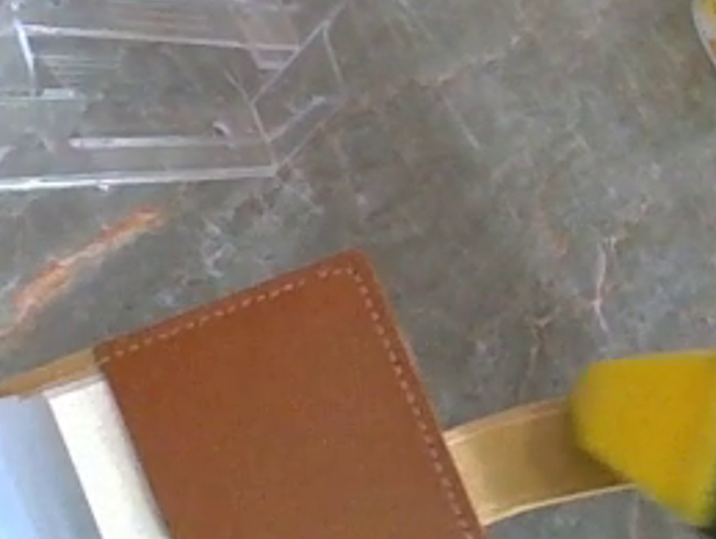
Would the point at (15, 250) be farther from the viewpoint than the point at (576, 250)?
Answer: no
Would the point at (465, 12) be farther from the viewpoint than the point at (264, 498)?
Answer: yes
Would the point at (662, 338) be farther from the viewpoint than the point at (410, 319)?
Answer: yes
